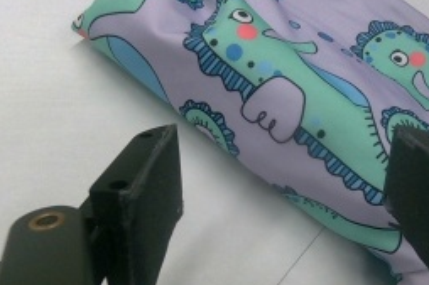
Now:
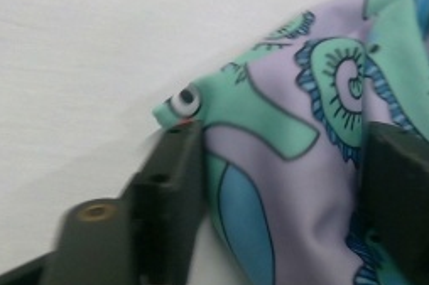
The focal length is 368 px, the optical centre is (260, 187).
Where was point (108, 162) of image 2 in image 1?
[108, 104]
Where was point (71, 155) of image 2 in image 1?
[85, 102]
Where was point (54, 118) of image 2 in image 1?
[74, 84]
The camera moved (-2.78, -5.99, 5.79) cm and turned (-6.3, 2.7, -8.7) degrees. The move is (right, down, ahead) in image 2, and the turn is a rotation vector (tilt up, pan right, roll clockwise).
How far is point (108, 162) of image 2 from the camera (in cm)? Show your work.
Same point in image 1: (108, 104)
Lens distortion: small
Corrected for the turn = (108, 104) rotated by (6.3, -2.7, 8.7) degrees = (100, 33)
Disparity in y = 33 - 162 = -129 px
Pixels from centre = 33 - 187 = -154 px
Depth = (focal length × move down - pixels from centre × move ahead) / disparity = (368 × (-5.99) - (-154) × 5.79) / (-129) = (-2204.32 - (-891.66)) / (-129) = -1312.66 / (-129) = 10.2 cm
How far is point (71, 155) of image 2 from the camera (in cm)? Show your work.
Same point in image 1: (85, 102)
Lens distortion: small
Corrected for the turn = (85, 102) rotated by (6.3, -2.7, 8.7) degrees = (75, 27)
Disparity in y = 27 - 155 = -128 px
Pixels from centre = 27 - 187 = -160 px
Depth = (focal length × move down - pixels from centre × move ahead) / disparity = (368 × (-5.99) - (-160) × 5.79) / (-128) = (-2204.32 - (-926.4)) / (-128) = -1277.92 / (-128) = 10.0 cm
